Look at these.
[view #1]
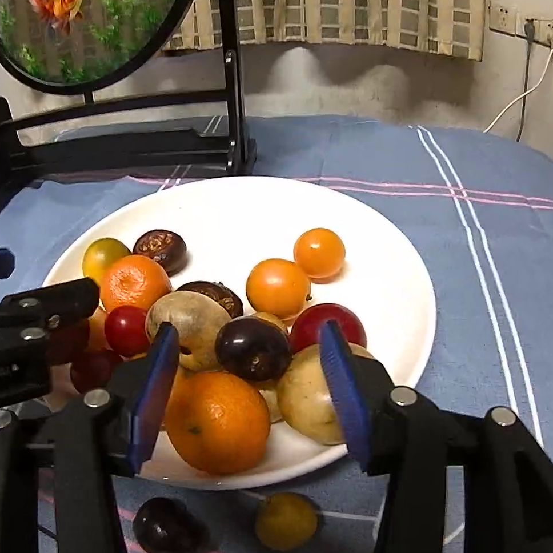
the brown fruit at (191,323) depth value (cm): 15.0
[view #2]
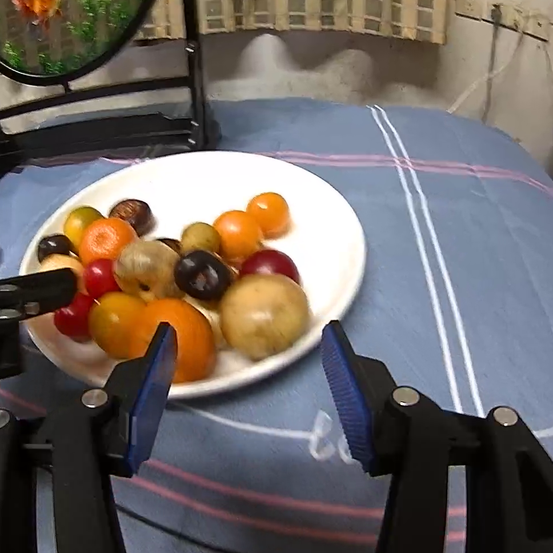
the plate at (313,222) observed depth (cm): 27.4
